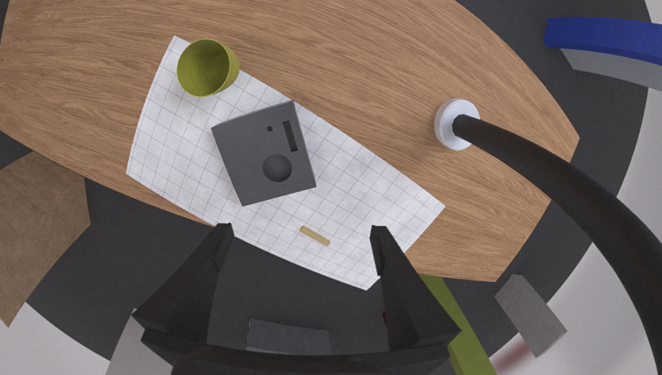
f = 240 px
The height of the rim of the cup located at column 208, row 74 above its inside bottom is 8cm.
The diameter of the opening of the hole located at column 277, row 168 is 4cm.
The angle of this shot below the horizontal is 64 deg.
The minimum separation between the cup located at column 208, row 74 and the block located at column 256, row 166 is 4cm.
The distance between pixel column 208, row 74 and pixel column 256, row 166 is 16cm.
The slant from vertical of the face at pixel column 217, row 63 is 90 deg.
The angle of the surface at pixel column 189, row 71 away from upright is 4 deg.
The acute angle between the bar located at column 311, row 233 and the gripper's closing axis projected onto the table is 37 deg.
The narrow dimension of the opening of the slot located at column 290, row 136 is 1cm.
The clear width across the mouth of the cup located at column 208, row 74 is 7cm.
